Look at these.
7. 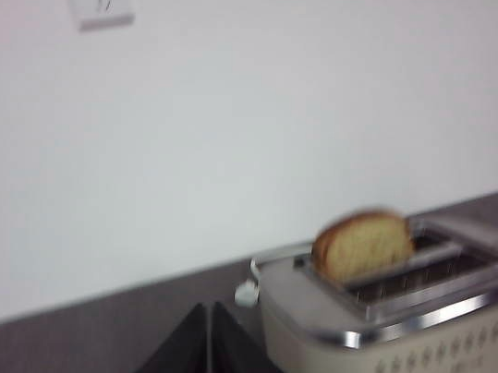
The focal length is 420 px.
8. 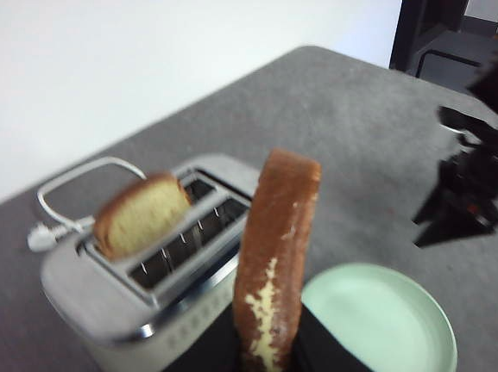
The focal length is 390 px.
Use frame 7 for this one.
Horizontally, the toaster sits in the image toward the right.
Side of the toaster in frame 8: left.
